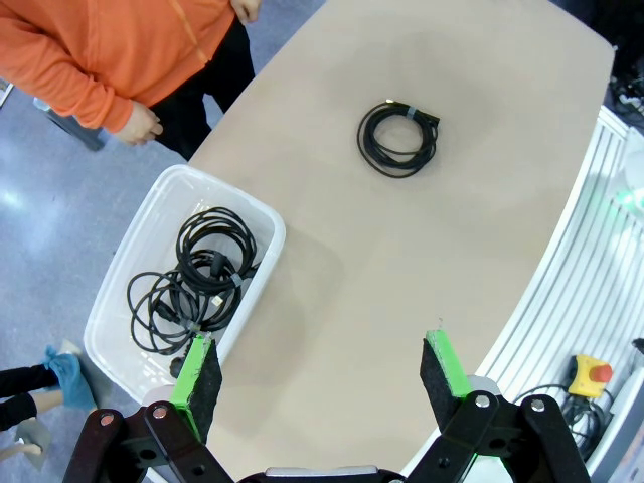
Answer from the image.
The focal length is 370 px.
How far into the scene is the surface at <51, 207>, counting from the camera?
Depth: 1.697 meters.
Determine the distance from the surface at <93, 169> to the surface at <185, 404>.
Roughly 2.051 meters.
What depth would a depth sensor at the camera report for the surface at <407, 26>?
Its depth is about 0.618 meters.
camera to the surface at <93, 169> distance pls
About 1.690 meters from the camera.
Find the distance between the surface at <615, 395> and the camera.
0.595 meters from the camera.
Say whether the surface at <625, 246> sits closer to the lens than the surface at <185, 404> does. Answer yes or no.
No.
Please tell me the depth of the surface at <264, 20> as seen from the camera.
Somewhere near 1.700 meters.
